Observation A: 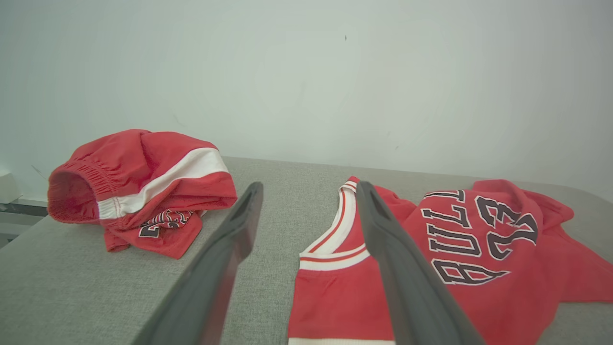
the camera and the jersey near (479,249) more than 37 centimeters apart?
no
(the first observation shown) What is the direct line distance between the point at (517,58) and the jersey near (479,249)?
57.7 centimeters
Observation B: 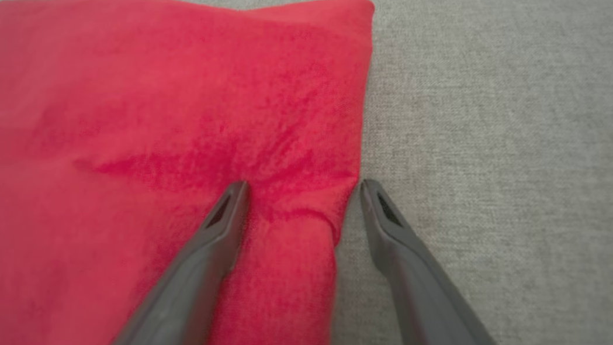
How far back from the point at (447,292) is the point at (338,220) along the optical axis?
3.3 centimeters
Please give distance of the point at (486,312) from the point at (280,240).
6.5 centimeters
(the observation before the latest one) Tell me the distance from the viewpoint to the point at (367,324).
18.6 centimeters
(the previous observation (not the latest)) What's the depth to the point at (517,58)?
53.7 centimeters
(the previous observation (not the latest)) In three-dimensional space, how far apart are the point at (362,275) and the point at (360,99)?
47.4 centimeters
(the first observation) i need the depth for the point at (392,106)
58.8 centimeters
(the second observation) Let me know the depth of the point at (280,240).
9.4 centimeters
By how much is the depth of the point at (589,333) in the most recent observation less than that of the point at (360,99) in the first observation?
50.7 centimeters
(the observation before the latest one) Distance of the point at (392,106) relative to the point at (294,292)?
53.0 centimeters
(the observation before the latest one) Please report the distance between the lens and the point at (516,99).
58.0 centimeters
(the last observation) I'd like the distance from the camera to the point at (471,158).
10.1 centimeters
